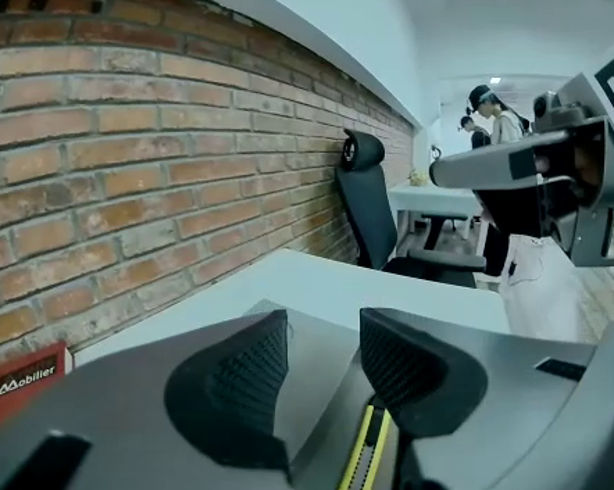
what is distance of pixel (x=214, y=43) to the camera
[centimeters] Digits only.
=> 33
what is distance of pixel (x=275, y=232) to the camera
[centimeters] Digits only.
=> 63
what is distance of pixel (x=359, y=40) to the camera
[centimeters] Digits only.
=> 57
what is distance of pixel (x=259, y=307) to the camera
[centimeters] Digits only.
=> 34
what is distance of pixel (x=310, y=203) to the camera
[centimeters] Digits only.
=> 75
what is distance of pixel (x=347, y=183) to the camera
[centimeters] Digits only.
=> 72
